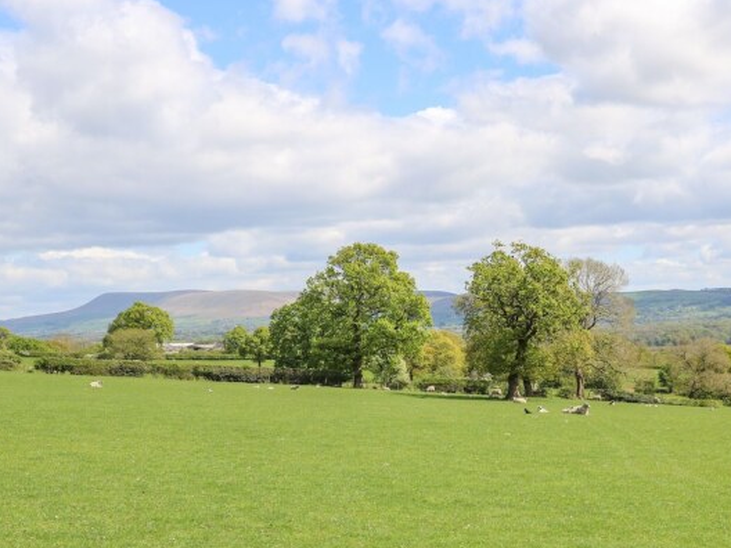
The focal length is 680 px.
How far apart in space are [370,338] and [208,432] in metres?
46.6

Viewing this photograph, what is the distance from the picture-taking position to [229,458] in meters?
26.1

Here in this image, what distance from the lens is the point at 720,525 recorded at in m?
18.4

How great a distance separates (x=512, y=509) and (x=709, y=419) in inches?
1618

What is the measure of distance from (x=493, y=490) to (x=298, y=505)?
22.0 feet

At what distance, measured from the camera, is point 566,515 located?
19.0 m

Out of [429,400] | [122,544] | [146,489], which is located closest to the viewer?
[122,544]

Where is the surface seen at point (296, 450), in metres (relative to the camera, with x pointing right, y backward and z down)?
(-2.88, -28.80, 7.45)

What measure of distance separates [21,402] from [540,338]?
145 feet

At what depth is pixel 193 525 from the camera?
16.8 metres

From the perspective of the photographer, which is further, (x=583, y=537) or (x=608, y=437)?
(x=608, y=437)

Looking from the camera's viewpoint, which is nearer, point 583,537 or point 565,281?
point 583,537

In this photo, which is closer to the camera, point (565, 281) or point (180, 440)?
point (180, 440)

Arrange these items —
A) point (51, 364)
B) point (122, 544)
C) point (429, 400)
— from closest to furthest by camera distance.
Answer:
point (122, 544) → point (429, 400) → point (51, 364)

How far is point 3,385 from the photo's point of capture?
5628 centimetres

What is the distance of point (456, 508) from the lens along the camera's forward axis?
19.4 metres

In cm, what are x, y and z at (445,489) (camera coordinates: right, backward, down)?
(258, -2190, 696)

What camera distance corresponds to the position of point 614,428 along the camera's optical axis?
42908 millimetres

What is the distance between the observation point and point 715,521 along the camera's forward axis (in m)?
18.8

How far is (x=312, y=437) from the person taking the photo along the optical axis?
32.8 metres

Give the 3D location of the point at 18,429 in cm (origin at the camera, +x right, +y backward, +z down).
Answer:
(-1547, -3098, 697)

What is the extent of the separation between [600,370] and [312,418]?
4734 centimetres

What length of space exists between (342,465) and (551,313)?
1609 inches
